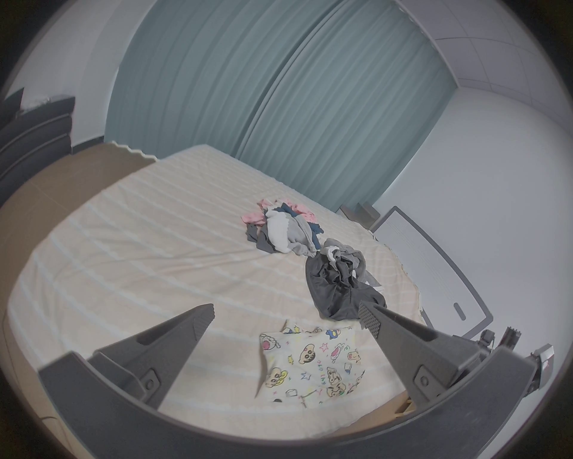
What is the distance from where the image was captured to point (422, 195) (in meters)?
1.280

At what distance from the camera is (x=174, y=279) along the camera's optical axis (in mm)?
304

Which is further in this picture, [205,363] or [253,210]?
[253,210]

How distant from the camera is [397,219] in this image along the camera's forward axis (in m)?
1.454

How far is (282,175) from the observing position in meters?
1.538

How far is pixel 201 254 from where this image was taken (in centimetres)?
39.9

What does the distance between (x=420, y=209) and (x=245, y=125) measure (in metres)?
1.887

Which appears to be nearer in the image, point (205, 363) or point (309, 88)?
point (205, 363)

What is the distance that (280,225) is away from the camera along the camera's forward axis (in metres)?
0.575

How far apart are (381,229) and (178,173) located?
6.229 feet

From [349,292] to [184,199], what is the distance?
697 mm

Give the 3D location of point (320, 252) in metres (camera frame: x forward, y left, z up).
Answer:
(0.698, -0.156, -0.107)

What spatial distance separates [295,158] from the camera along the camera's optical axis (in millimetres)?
1434

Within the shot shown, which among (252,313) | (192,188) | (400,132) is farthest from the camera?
(400,132)

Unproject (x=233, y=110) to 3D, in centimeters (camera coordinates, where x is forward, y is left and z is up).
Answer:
(110.8, 46.0, 104.2)

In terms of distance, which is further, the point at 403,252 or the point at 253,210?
the point at 403,252

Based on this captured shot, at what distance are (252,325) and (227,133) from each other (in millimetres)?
1498

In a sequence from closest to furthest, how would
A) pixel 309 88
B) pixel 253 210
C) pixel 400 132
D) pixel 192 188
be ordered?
1. pixel 192 188
2. pixel 253 210
3. pixel 309 88
4. pixel 400 132

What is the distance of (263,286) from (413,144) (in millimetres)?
2230

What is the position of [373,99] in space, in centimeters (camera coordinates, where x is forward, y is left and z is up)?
(110.6, -85.1, 126.3)

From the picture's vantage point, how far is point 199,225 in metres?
0.471

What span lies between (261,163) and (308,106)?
688mm

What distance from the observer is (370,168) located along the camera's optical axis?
5.184 feet
